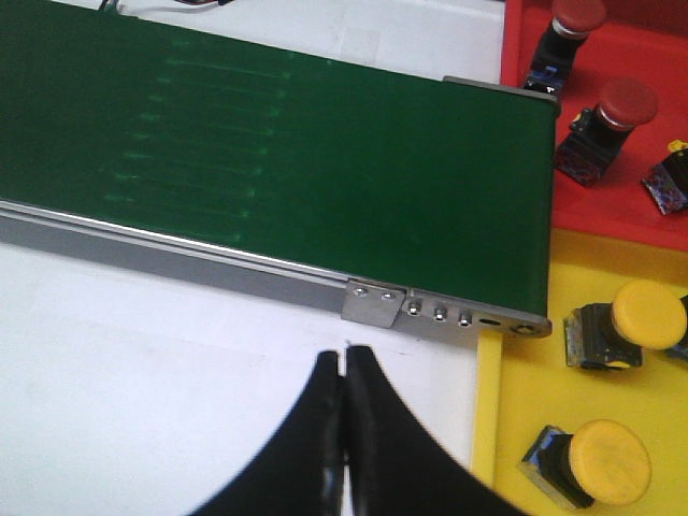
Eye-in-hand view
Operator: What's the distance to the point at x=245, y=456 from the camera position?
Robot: 31.2cm.
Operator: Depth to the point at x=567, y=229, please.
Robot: 35.4cm.
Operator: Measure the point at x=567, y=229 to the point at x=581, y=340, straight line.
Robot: 7.3cm.
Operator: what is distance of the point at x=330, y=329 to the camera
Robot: 34.9cm.
